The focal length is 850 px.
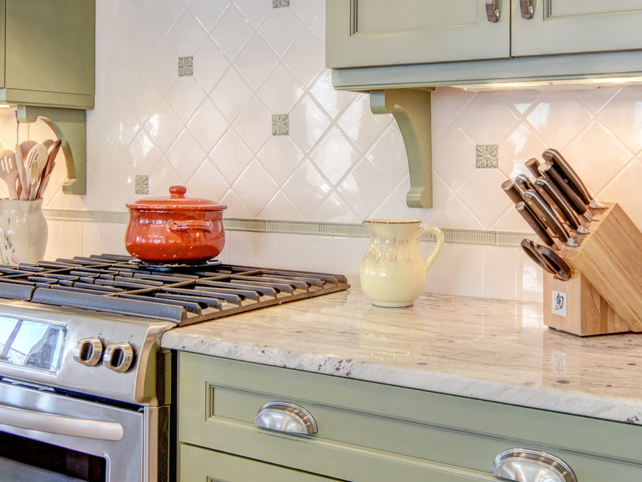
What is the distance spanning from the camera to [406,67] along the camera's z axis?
65.9 inches

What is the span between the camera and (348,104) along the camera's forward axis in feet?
6.90

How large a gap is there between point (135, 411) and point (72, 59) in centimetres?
134

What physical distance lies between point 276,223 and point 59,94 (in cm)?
78

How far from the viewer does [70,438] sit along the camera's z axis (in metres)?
1.64

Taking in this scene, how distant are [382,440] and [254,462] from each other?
259 millimetres

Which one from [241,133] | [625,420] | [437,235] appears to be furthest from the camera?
[241,133]

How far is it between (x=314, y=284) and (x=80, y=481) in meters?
0.62

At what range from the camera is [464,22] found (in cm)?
156

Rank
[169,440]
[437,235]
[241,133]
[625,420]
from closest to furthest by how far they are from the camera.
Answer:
[625,420], [169,440], [437,235], [241,133]

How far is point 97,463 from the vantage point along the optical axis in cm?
163

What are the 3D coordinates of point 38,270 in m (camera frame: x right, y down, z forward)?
(-0.66, 0.06, 2.07)

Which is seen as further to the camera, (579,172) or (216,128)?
(216,128)

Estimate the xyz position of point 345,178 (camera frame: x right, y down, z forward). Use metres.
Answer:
(0.07, -0.16, 2.14)

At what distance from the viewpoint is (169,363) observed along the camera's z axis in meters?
1.56

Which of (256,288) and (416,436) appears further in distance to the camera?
(256,288)

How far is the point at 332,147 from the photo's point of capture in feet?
7.04

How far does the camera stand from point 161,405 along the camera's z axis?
157cm

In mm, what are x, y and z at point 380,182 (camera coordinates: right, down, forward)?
(149, -147, 2079)

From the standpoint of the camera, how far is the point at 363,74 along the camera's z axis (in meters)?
1.73

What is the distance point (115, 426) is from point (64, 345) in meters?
0.19

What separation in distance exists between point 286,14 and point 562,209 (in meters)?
0.99

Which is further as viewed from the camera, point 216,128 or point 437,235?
point 216,128
